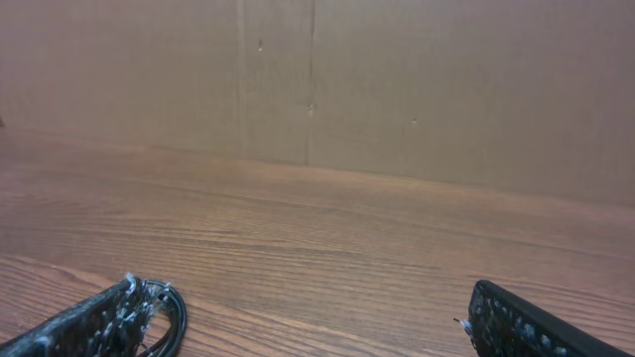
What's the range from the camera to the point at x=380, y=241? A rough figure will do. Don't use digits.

Four hundred thirty-eight millimetres

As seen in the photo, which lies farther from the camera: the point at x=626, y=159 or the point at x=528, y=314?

The point at x=626, y=159

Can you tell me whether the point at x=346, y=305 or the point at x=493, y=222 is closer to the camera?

The point at x=346, y=305

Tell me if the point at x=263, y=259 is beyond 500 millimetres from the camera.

No

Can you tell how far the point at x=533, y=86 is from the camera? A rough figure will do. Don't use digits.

Five hundred twenty-four millimetres

